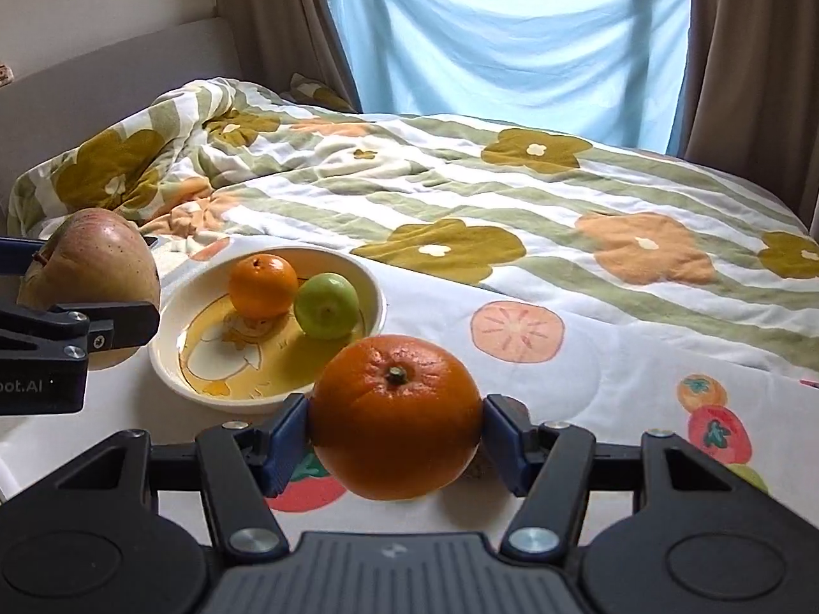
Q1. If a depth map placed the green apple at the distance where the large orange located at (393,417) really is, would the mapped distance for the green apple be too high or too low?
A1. Too low.

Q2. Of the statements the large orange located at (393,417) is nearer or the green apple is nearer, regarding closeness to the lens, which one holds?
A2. The large orange is nearer.

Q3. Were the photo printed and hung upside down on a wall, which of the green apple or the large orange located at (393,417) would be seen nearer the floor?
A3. The green apple.

